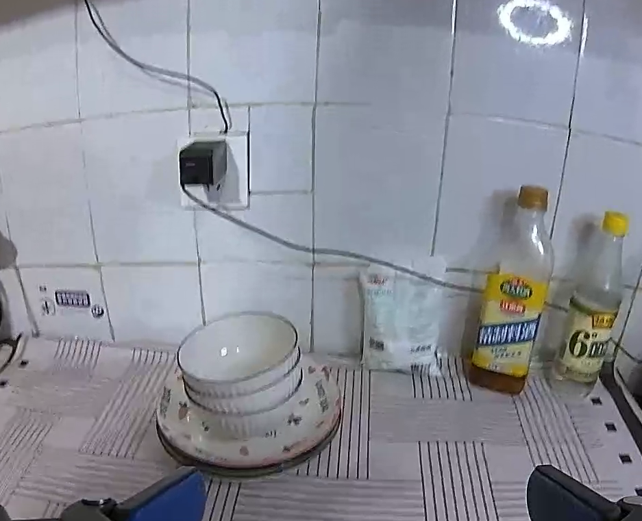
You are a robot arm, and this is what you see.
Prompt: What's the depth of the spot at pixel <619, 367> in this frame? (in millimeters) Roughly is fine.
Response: 667

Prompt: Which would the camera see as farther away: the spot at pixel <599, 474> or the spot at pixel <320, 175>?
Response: spot at pixel <320, 175>

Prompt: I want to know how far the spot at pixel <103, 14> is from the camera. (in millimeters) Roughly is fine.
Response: 541

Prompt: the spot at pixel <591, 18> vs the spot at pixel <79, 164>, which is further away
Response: spot at pixel <79, 164>

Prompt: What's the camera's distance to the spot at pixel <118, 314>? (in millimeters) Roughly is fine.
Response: 701

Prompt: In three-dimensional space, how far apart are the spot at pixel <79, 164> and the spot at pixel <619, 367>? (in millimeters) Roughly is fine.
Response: 825

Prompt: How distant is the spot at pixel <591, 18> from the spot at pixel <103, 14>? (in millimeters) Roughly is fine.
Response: 577

